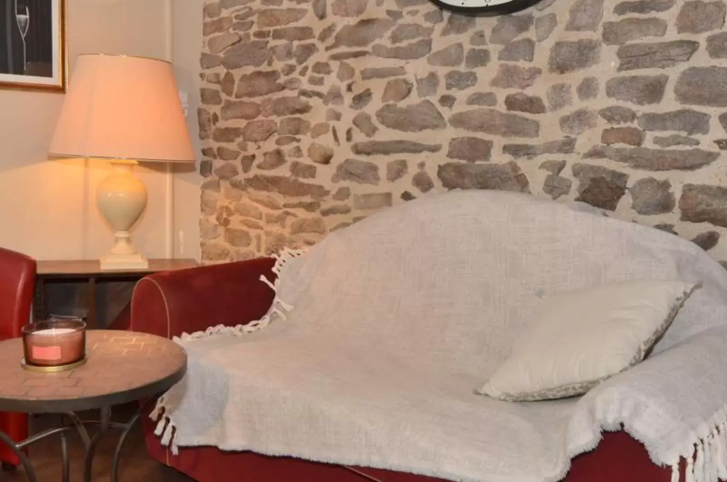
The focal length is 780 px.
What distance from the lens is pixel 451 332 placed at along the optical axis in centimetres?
245

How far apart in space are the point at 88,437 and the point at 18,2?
2.14 m

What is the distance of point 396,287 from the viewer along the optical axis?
8.62 ft

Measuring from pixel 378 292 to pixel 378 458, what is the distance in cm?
87

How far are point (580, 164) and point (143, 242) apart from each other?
2.14 metres

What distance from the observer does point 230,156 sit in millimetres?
3775

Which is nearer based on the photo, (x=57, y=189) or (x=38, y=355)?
(x=38, y=355)

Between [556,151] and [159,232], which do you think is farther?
[159,232]

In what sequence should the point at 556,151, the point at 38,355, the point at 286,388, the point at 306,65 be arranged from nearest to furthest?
the point at 38,355
the point at 286,388
the point at 556,151
the point at 306,65

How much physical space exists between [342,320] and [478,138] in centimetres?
84

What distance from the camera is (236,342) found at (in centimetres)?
251

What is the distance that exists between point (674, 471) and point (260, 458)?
119cm

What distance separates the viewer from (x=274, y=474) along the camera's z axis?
7.23 feet

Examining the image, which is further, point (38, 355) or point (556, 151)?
point (556, 151)

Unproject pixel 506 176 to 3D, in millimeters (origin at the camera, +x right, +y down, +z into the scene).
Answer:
(508, -232, 2797)

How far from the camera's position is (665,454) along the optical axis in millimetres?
1433

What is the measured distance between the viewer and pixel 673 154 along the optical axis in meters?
2.43

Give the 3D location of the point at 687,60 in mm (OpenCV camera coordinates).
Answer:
(975, -544, 2386)

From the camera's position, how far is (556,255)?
7.77 feet

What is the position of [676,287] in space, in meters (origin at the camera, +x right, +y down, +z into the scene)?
(0.76, 0.11, 1.92)

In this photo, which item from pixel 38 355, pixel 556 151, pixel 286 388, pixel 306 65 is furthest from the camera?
pixel 306 65

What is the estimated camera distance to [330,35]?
333cm

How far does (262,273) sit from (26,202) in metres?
1.26
